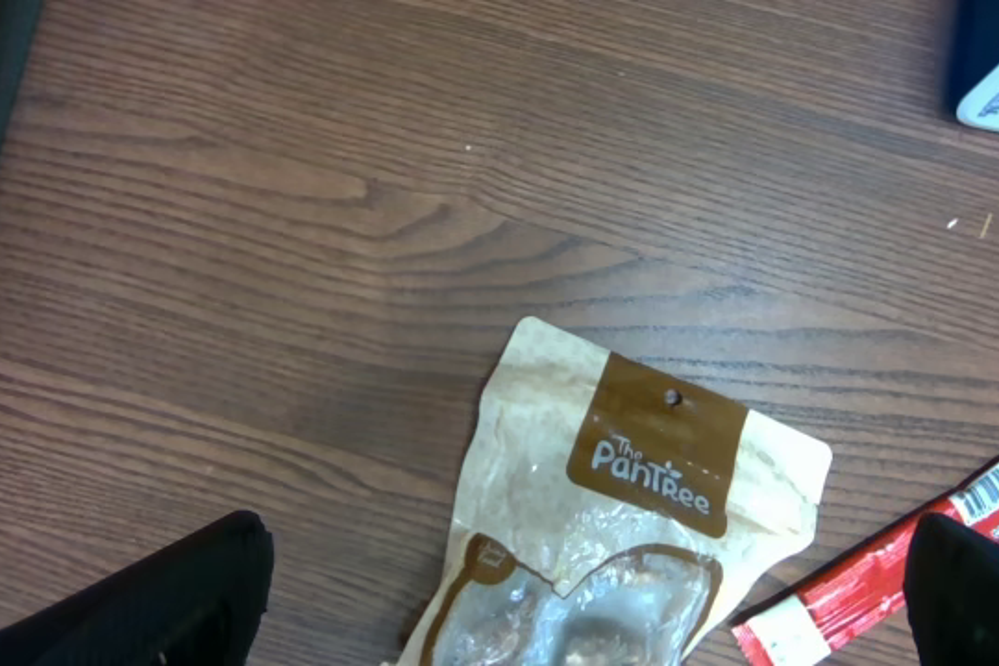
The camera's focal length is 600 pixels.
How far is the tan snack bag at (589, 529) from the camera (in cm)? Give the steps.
Physical size ~ 13.6 cm
Endpoints: (457, 488), (754, 581)
Apparent size = sqrt((754 - 457)**2 + (581 - 488)**2) = 311 px
Distance = focal length * physical size / apparent size = 600 * 13.6 / 311 = 26.2 cm
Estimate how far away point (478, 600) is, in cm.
25.7
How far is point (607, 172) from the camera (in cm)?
28.8
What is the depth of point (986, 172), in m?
0.29
